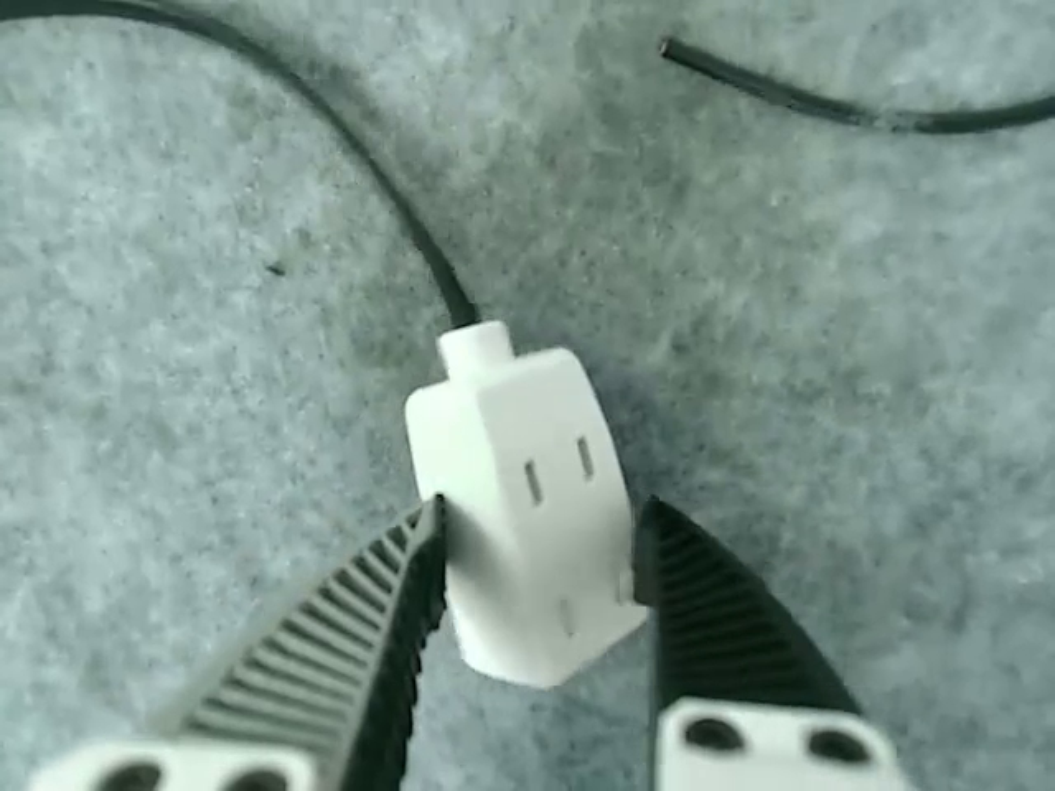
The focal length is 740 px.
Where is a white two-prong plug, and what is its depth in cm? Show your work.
Location: (511, 440)
Edges: (479, 325), (570, 674)
Size in the image = sqrt((570 - 479)**2 + (674 - 325)**2) = 361 px
Physical size ~ 5.6 cm
Depth = focal length * physical size / size in the image = 740 * 5.6 / 361 = 11.5 cm
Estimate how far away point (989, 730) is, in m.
0.146
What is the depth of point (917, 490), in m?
0.139
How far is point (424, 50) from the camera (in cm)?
12.9
